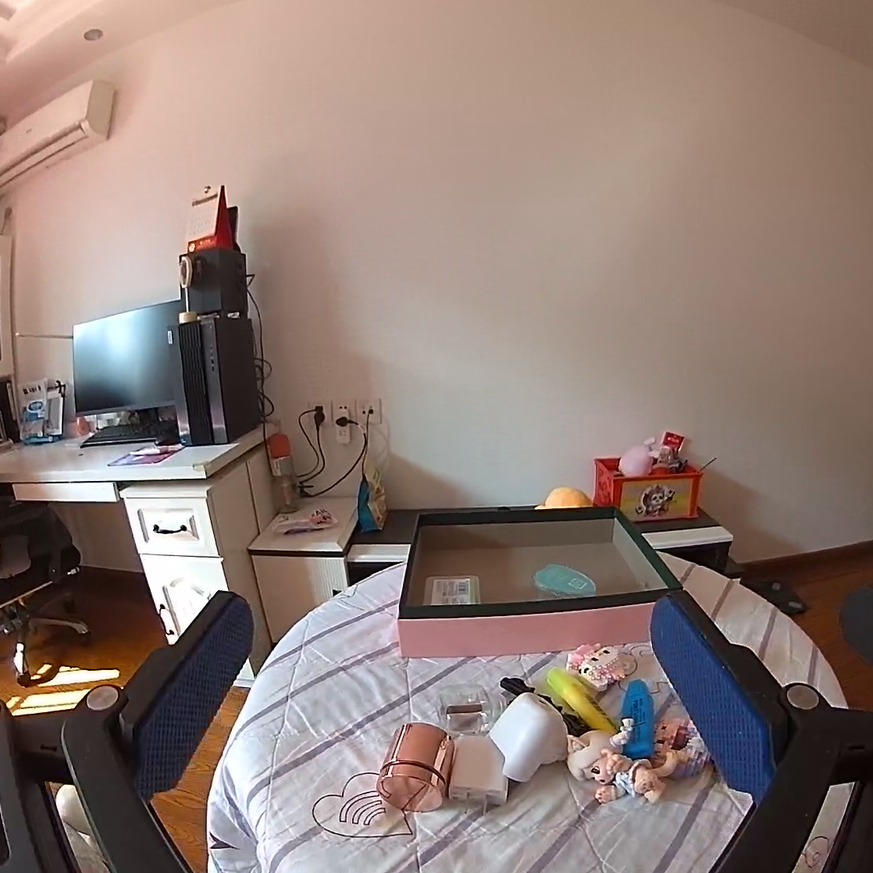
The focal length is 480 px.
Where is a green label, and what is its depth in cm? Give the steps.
Position in the image: (453, 590)
Edges: (425, 590), (479, 590)
Apparent size = 479 - 425 = 54 px
Physical size ~ 5.5 cm
Depth = focal length * physical size / apparent size = 480 * 5.5 / 54 = 48.9 cm
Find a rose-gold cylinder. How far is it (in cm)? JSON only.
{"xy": [416, 766], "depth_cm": 26.1}
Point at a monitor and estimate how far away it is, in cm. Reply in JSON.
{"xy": [127, 368], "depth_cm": 138.3}
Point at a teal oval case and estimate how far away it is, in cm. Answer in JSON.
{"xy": [564, 580], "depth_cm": 48.2}
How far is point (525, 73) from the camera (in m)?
1.294
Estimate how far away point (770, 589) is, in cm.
159.5
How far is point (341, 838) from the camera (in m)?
0.230
